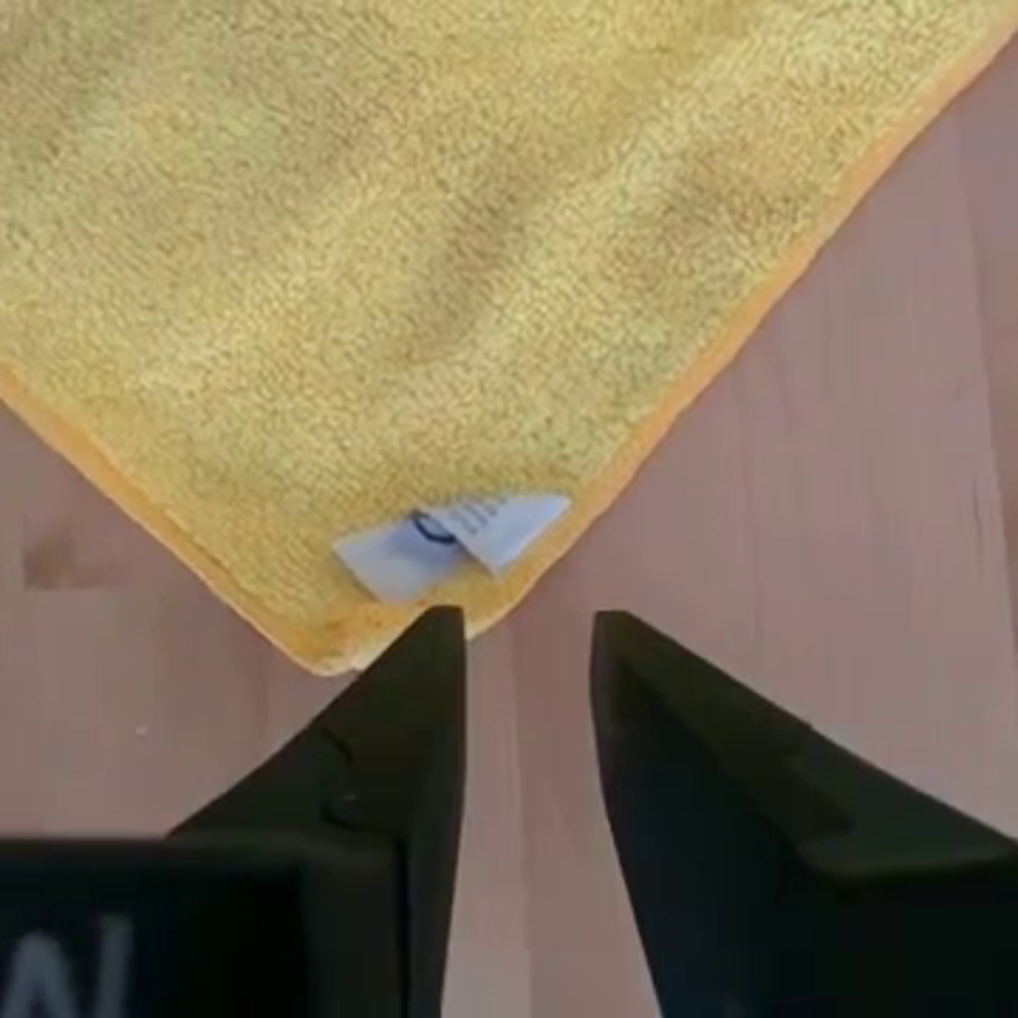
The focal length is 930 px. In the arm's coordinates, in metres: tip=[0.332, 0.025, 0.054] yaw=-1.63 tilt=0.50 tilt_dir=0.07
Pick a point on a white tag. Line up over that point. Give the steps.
White tag: pixel (453, 538)
Where the gripper would land: (533, 656)
Offset right in the image ≈ -0.014 m
Offset up in the image ≈ 0.021 m
Image right, in the arm's axes = (cos(yaw), sin(yaw)) = (cos(-1.63), sin(-1.63)) = (-0.059, -0.998)
Image up, in the arm's axes = (-sin(yaw), cos(yaw)) = (0.998, -0.059)
Move = offset right × image right + offset up × image up = -0.014 × (-0.059, -0.998) + 0.021 × (0.998, -0.059) = (0.022, 0.013) m
Goal = tip + move = (0.332, 0.025) + (0.022, 0.013) = (0.354, 0.038) m
Length of the move = √(0.022² + 0.013²) = 0.026 m
Already lined up (within 0.02 m)? 0.026 ≥ 0.02, so no
